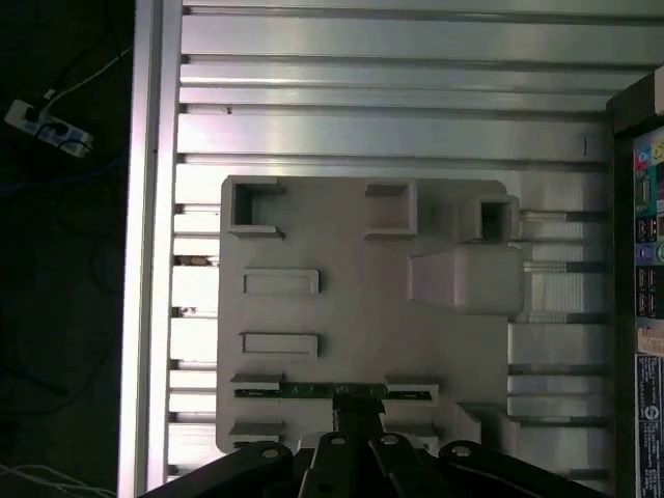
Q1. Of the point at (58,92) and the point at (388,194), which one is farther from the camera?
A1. Of the pair the point at (388,194) and the point at (58,92), the one farther out is the point at (58,92).

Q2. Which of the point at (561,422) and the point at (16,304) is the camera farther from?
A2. In this photo, of the point at (561,422) and the point at (16,304), the more distant one is the point at (16,304).

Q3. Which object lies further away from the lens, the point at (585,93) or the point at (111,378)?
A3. Comparing how far the point at (585,93) and the point at (111,378) are from the camera, the farther is the point at (111,378).

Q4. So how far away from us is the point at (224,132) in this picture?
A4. The depth of the point at (224,132) is 32.0cm.

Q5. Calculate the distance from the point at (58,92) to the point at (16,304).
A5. Between the point at (58,92) and the point at (16,304), the distance is 60.3cm.

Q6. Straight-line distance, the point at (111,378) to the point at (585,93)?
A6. The real-world distance between the point at (111,378) and the point at (585,93) is approximately 121.8cm.

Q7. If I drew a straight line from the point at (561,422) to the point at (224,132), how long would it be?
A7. The vector from the point at (561,422) to the point at (224,132) has a length of 34.4cm.

